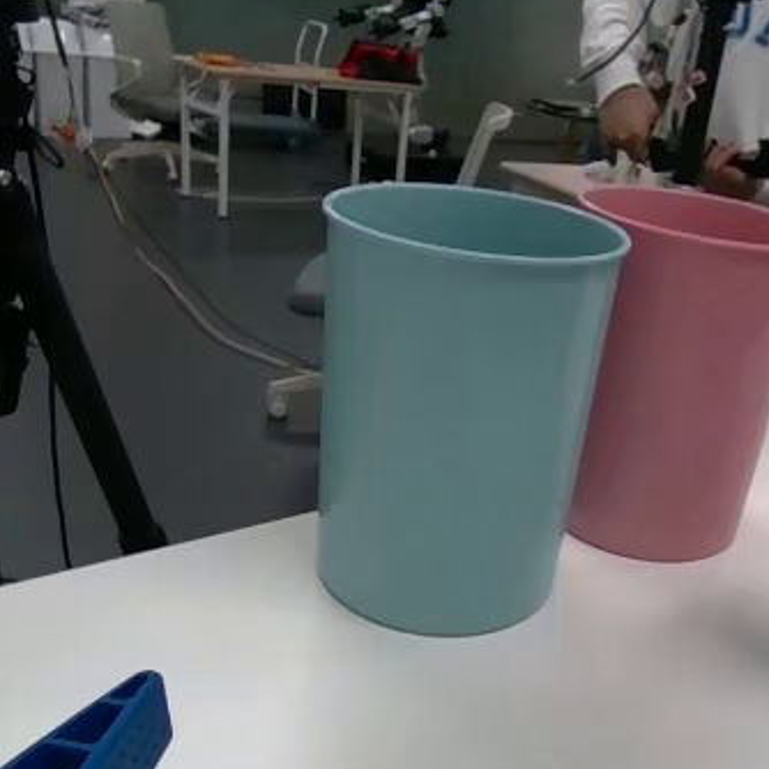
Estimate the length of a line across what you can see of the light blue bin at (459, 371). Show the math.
Actual size ≈ 23.8 cm
Opposite edges: (468, 635), (477, 190)
Apparent size = √((477 - 468)² + (635 - 190)²) = 445 px
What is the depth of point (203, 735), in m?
0.37
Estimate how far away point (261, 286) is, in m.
3.37
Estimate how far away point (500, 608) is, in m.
0.46
